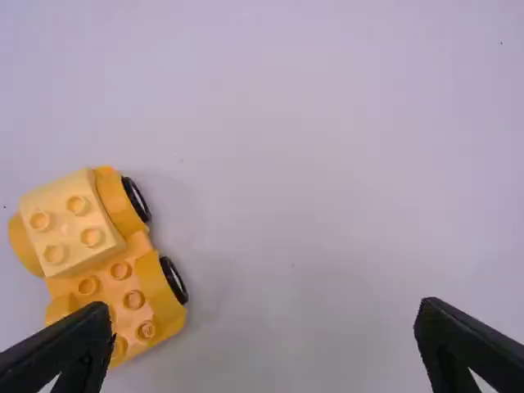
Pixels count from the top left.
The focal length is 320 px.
Straight-line range from the fingertips to the light yellow block seen at (x=71, y=232): 10 cm.
